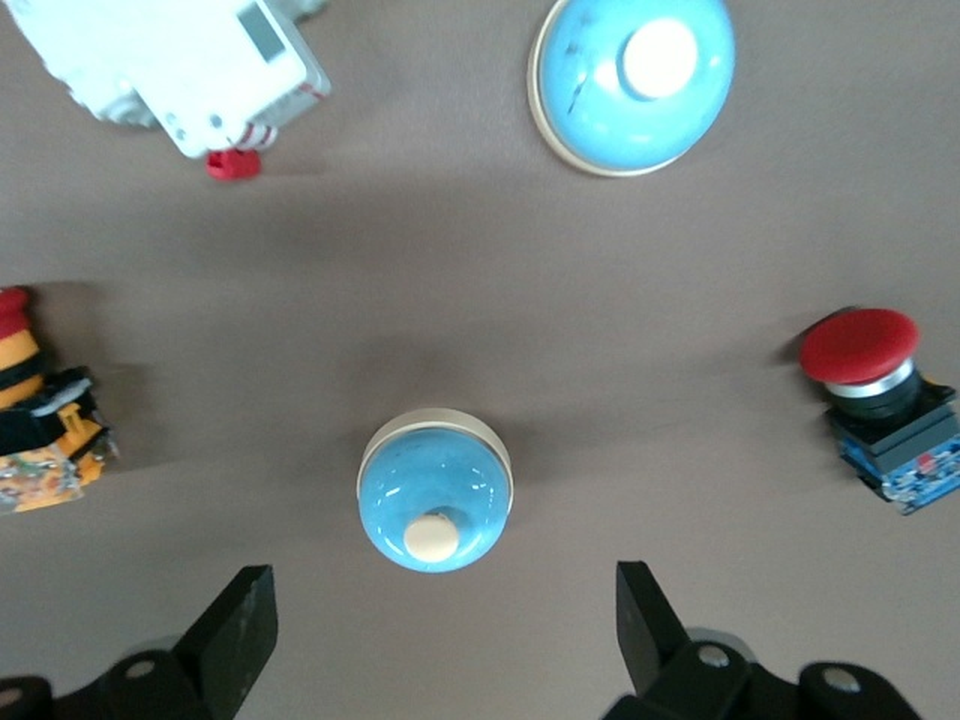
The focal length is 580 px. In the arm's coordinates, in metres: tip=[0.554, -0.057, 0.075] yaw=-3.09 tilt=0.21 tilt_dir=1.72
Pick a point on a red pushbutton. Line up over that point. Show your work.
Red pushbutton: at (858, 345)
Going straight down, the gripper lands at: (449, 489)
Error right in the picture ≈ 0.149 m
Error up in the picture ≈ 0.046 m
Picture right, in the arm's axes = (cos(yaw), sin(yaw)) = (cos(-3.09), sin(-3.09)) = (-0.999, -0.052)
Picture up, in the arm's axes = (-sin(yaw), cos(yaw)) = (0.052, -0.999)
Move = error right × picture right + error up × picture up = 0.149 × (-0.999, -0.052) + 0.046 × (0.052, -0.999) = (-0.146, -0.054) m
Goal = tip + move = (0.554, -0.057) + (-0.146, -0.054) = (0.408, -0.111) m
Distance to move = √((-0.146)² + (-0.054)²) = 0.156 m
Lined up to begin with (within 0.02 m)? 0.156 ≥ 0.02, so no
